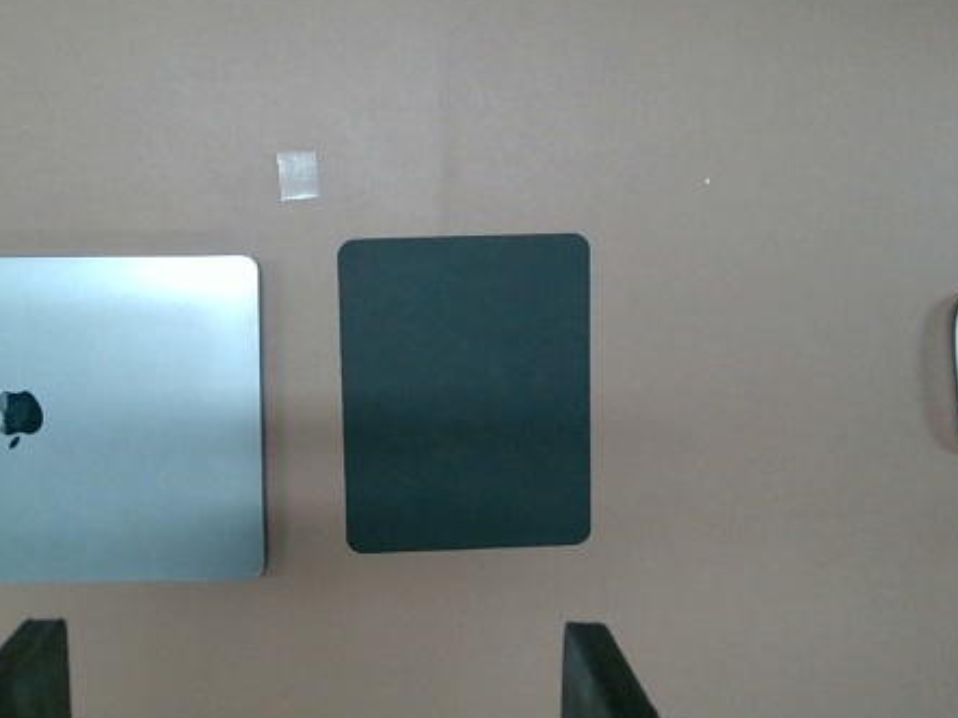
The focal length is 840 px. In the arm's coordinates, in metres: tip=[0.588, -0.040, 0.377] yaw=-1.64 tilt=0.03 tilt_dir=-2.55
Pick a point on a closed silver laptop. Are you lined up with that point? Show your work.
Closed silver laptop: pixel (29, 418)
Going straight down, the gripper lands at: (345, 358)
Offset right in the image ≈ -0.202 m
Offset up in the image ≈ -0.032 m
Image right, in the arm's axes = (cos(yaw), sin(yaw)) = (cos(-1.64), sin(-1.64)) = (-0.069, -0.998)
Image up, in the arm's axes = (-sin(yaw), cos(yaw)) = (0.998, -0.069)
Move = offset right * image right + offset up * image up = -0.202 * (-0.069, -0.998) + (-0.032) * (0.998, -0.069) = (-0.018, 0.204) m
Target = tip + move = (0.588, -0.040) + (-0.018, 0.204) = (0.570, 0.164) m
Distance to move = sqrt((-0.018)^2 + 0.204^2) = 0.205 m
Lined up (within 0.02 m)? 0.205 >= 0.02, so no
